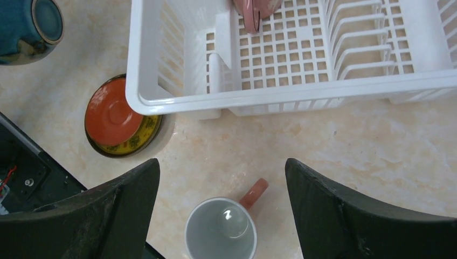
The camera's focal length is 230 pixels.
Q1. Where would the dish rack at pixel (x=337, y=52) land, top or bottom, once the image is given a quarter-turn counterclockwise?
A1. Top

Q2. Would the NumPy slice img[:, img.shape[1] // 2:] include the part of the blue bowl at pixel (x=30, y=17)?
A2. No

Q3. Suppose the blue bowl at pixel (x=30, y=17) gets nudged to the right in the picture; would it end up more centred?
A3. Yes

